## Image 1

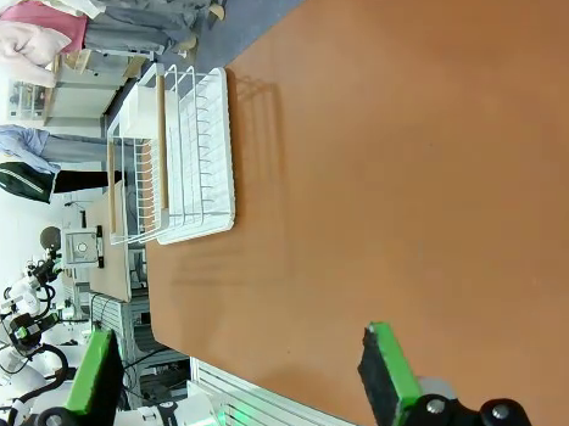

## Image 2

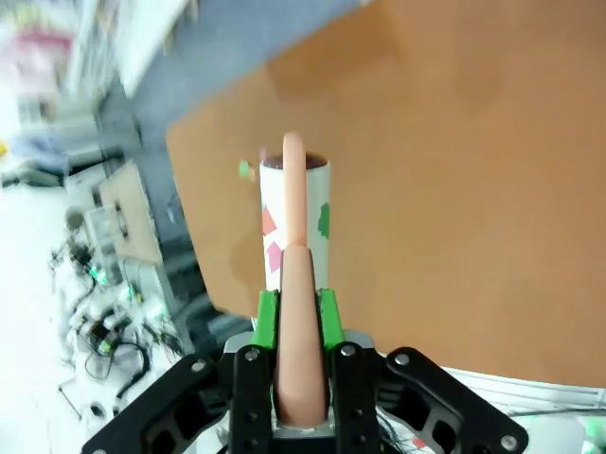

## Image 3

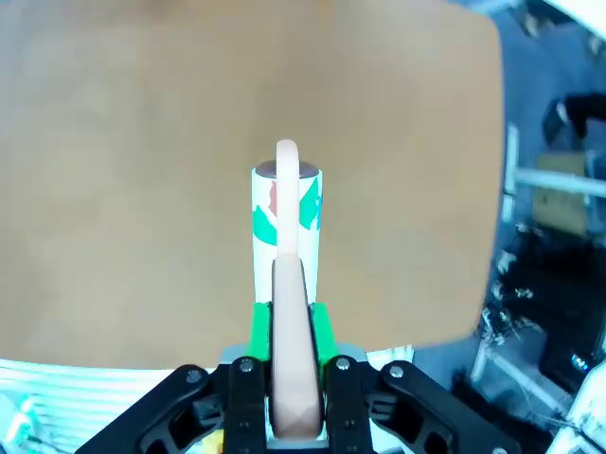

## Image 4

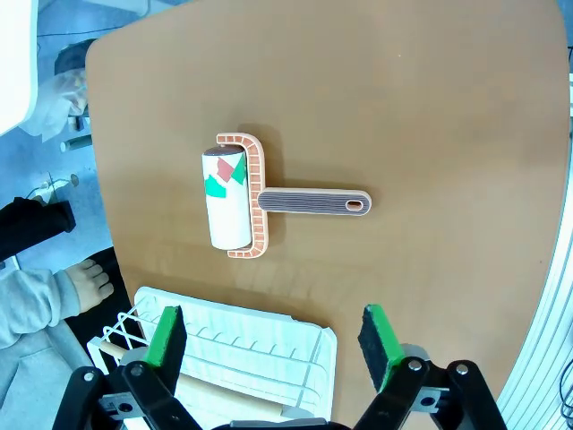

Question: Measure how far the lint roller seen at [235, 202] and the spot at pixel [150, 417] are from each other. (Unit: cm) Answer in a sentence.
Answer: The estimated distance from the spot at pixel [150, 417] to the lint roller seen at [235, 202] is 25.7 cm.

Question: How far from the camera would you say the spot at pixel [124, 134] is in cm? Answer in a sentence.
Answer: The z-distance from the camera to the spot at pixel [124, 134] is 38.8 cm.

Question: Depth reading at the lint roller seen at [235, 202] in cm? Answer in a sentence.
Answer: From the lens, the lint roller seen at [235, 202] is about 31.9 cm away.

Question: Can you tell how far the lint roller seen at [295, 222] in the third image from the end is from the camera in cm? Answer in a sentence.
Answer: From the lens, the lint roller seen at [295, 222] in the third image from the end is about 17.3 cm away.

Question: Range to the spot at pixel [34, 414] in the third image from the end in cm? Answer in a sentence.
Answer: By my estimate, the spot at pixel [34, 414] in the third image from the end is 303.4 cm from the camera.

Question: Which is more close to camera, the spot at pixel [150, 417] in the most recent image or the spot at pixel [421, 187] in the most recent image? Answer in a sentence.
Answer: The spot at pixel [150, 417] in the most recent image and the spot at pixel [421, 187] in the most recent image differ in depth, and the closer of them is the spot at pixel [150, 417] in the most recent image.

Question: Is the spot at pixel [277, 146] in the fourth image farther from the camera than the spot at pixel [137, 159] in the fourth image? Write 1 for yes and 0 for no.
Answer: 0

